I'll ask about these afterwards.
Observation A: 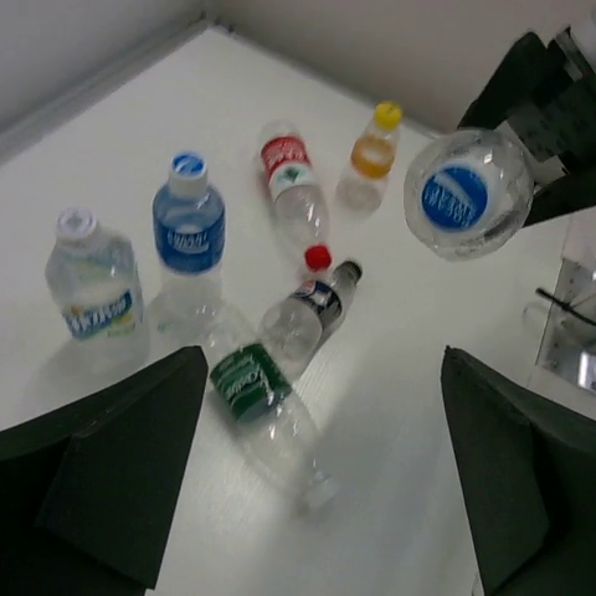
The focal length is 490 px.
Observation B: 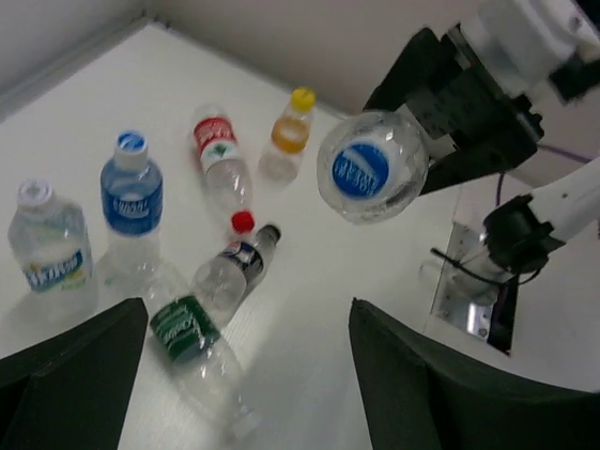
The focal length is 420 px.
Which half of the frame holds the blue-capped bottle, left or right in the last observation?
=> Left
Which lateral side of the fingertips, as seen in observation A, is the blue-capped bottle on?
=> Left
